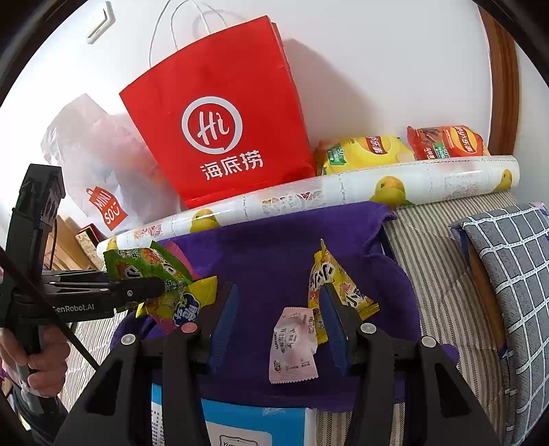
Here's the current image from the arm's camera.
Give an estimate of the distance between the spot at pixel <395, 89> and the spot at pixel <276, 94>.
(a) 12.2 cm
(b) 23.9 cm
(b)

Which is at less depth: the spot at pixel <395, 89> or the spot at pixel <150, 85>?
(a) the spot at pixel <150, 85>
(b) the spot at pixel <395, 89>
(a)

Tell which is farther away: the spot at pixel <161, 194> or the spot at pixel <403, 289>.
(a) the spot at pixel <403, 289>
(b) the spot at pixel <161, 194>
(b)

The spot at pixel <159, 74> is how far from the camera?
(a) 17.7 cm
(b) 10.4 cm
(a)

